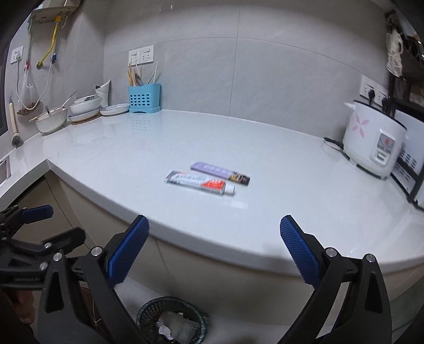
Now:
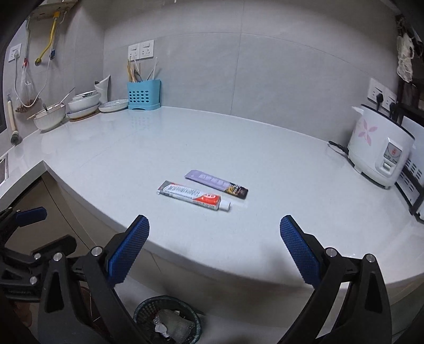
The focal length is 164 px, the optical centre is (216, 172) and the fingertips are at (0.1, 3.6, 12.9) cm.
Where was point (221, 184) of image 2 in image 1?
[224, 173]
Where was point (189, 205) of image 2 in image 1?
[195, 191]
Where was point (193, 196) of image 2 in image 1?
[200, 182]
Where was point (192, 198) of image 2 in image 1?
[199, 184]
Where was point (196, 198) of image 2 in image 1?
[202, 184]
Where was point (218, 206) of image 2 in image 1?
[224, 190]
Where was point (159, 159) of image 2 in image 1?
[164, 154]
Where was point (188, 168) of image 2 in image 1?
[193, 160]
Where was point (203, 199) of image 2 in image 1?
[209, 185]
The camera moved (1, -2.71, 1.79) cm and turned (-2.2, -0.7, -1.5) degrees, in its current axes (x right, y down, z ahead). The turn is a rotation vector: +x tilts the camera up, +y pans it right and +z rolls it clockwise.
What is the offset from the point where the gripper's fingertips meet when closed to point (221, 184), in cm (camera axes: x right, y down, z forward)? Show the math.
In image 1: (224, 173)
Lens distortion: small
Without the rotation = (224, 173) rotated by (2.2, 0.7, 1.5) degrees = (226, 167)
Disparity in y = 167 - 184 = -17 px
Pixels from centre = 167 - 172 = -5 px
Depth = (focal length × move down - pixels from centre × move ahead) / disparity = (164 × (-2.71) - (-5) × 1.79) / (-17) = (-444.44 - (-8.95)) / (-17) = -435.49 / (-17) = 25.6 cm
Right of the camera = (x - centre x) × depth / focal length = (221 - 216) × 25.6 / 164 = 0.8 cm
Down from the camera = (y - centre y) × depth / focal length = (184 - 172) × 25.6 / 164 = 1.9 cm
Offset = (right, down, depth) - fingertips = (0.8, 1.9, 25.6) - (0.1, 3.6, 12.9) = (0.7, -1.7, 12.7) cm
Would the fingertips close on that exact spot? no
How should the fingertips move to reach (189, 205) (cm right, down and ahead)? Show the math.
In image 1: (195, 191)
Lens distortion: small
Without the rotation = (195, 191) rotated by (2.2, 0.7, 1.5) degrees = (197, 184)
Disparity in y = 184 - 205 = -21 px
Pixels from centre = 184 - 172 = 12 px
Depth = (focal length × move down - pixels from centre × move ahead) / disparity = (164 × (-2.71) - 12 × 1.79) / (-21) = (-444.44 - 21.48) / (-21) = -465.92 / (-21) = 22.2 cm
Right of the camera = (x - centre x) × depth / focal length = (189 - 216) × 22.2 / 164 = -3.7 cm
Down from the camera = (y - centre y) × depth / focal length = (205 - 172) × 22.2 / 164 = 4.5 cm
Offset = (right, down, depth) - fingertips = (-3.7, 4.5, 22.2) - (0.1, 3.6, 12.9) = (-3.8, 0.9, 9.3) cm
Would the fingertips close on that exact spot? no
